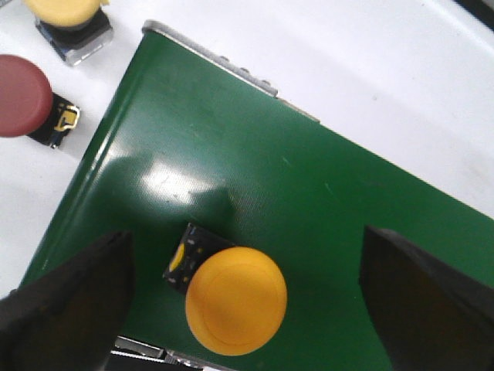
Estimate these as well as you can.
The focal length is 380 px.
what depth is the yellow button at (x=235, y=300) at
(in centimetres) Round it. The camera is 15 centimetres from the yellow button at (x=235, y=300).
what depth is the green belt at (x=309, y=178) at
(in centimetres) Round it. The camera is 23 centimetres from the green belt at (x=309, y=178).
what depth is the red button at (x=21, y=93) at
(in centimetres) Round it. The camera is 18 centimetres from the red button at (x=21, y=93).
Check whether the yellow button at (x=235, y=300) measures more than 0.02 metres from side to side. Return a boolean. true
